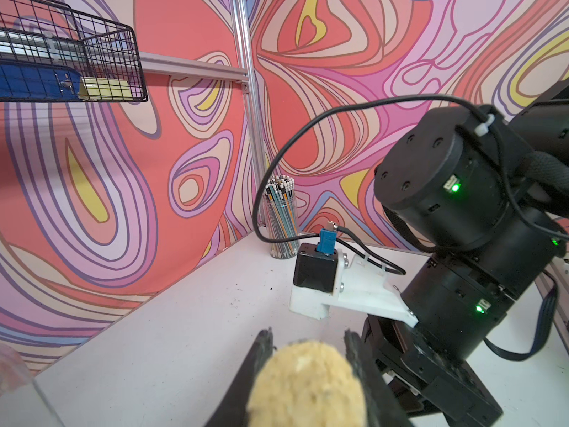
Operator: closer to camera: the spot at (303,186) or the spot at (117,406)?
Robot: It's the spot at (117,406).
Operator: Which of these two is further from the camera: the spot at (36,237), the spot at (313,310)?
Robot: The spot at (36,237) is farther.
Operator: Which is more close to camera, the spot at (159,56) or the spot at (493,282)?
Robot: Pretty sure it's the spot at (493,282).
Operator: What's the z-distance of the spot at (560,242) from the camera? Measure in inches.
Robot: It's roughly 5.5 inches from the lens.
